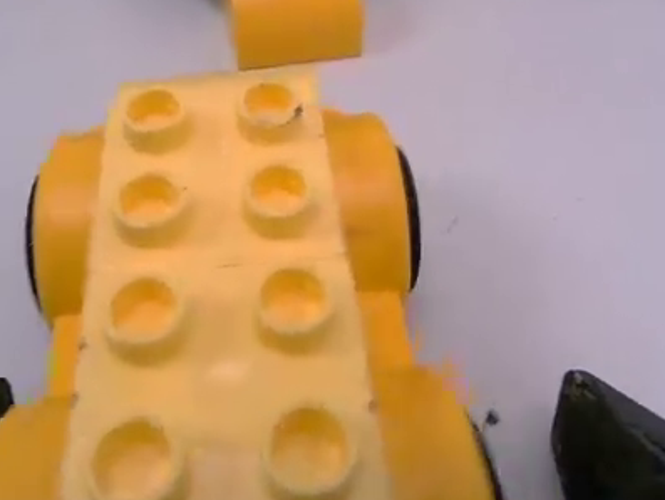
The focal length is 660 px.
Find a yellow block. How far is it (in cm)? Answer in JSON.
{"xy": [223, 447], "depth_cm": 6.3}
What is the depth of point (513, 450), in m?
0.10
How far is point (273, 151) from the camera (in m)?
0.09
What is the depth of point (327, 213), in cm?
8.4
